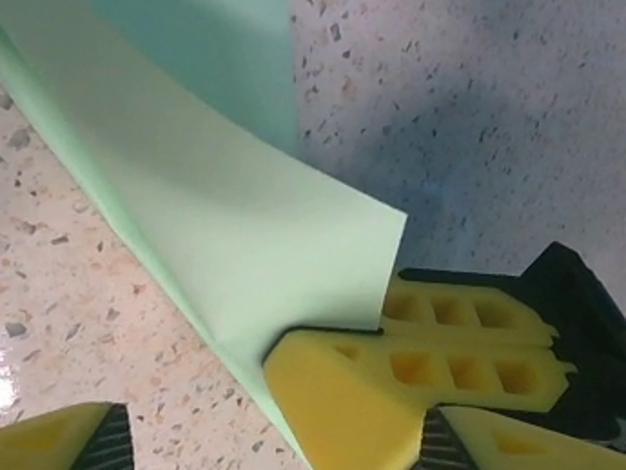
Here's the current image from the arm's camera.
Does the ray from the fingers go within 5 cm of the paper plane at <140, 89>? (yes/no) yes
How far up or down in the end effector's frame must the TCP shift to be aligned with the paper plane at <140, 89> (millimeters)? up 31
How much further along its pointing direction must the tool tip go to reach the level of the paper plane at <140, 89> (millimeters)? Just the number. 47
